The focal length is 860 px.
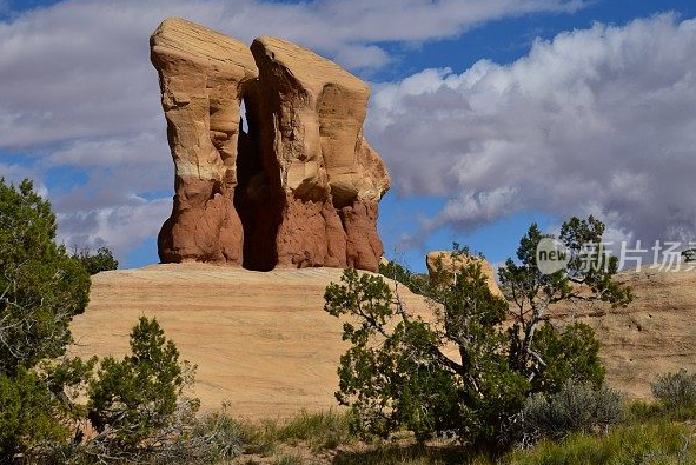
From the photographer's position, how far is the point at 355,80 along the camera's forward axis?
3730 cm

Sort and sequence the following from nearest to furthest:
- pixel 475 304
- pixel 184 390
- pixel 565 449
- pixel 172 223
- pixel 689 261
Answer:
pixel 565 449
pixel 475 304
pixel 184 390
pixel 689 261
pixel 172 223

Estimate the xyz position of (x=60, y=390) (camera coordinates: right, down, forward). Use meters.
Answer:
(-4.48, 2.46, 13.24)

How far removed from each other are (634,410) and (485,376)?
14.6ft

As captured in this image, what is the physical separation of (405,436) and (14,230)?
822 centimetres

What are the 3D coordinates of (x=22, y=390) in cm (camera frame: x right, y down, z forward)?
(-461, 224, 1204)

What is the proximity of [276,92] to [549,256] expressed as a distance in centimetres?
2232

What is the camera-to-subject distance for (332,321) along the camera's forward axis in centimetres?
2684

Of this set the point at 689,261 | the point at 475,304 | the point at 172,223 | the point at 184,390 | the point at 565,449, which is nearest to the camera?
the point at 565,449

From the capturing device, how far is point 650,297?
2289cm

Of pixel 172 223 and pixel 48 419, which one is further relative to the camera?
pixel 172 223

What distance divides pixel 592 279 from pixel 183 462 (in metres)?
7.32

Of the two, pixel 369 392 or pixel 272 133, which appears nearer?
pixel 369 392

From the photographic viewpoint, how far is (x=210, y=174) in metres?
31.9

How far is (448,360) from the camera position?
1397 centimetres

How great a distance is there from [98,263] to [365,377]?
3539cm

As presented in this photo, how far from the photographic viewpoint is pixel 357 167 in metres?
37.8

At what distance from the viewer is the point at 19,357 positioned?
12.6 meters

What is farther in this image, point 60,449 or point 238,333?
point 238,333

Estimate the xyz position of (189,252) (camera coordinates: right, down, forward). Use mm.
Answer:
(-5772, 725, 31089)

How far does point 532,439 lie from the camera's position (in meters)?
13.5

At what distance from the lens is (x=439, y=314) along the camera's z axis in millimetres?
14309

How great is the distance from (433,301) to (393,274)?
871 millimetres
